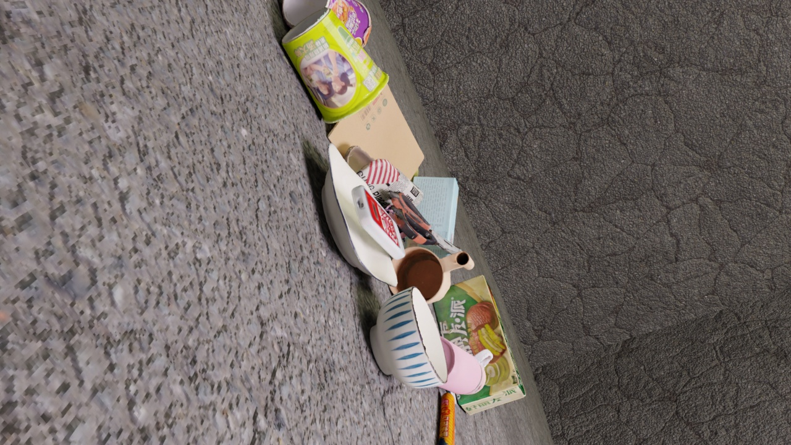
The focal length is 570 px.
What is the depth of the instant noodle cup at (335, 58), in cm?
77.2
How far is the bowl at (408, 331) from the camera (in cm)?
66.0
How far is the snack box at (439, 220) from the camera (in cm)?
97.6
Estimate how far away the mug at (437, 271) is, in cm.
86.0
